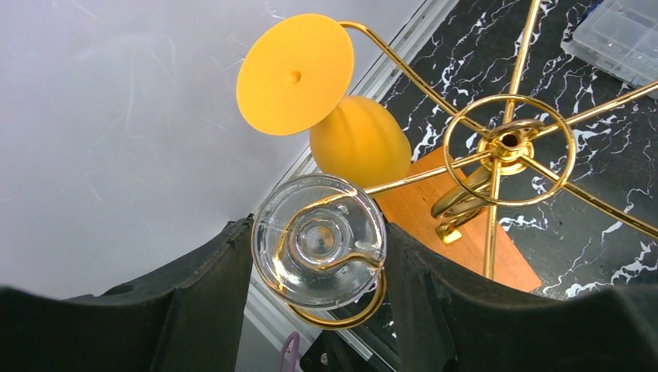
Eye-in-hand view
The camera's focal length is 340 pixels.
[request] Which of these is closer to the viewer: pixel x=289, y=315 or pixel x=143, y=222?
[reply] pixel x=143, y=222
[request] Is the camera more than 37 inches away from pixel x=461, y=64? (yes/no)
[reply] No
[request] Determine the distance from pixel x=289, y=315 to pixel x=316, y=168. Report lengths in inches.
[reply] 9.1
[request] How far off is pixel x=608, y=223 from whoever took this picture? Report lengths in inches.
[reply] 16.0
